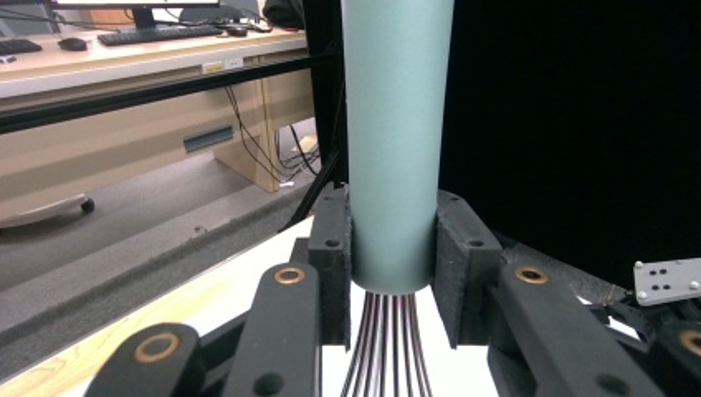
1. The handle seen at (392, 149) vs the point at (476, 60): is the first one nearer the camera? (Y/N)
Y.
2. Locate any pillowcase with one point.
Can't see any pillowcase.
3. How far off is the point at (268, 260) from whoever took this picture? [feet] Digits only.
1.9
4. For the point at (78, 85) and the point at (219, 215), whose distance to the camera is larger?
point at (219, 215)
